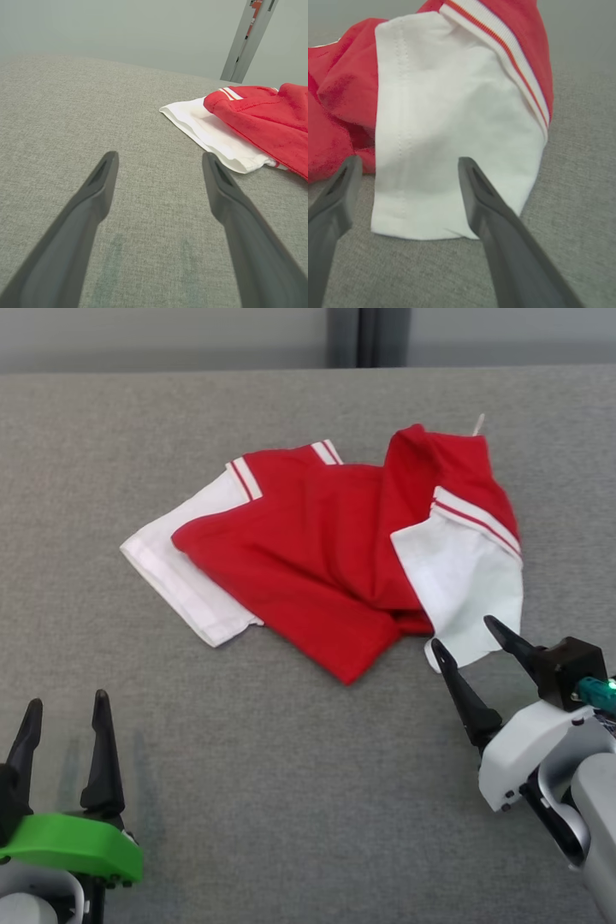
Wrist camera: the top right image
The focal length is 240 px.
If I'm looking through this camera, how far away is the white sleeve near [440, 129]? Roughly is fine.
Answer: 0.13 m
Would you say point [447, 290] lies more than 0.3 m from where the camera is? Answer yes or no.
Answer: no
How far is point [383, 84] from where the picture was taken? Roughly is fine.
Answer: 0.13 m
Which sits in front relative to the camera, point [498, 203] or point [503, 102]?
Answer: point [498, 203]
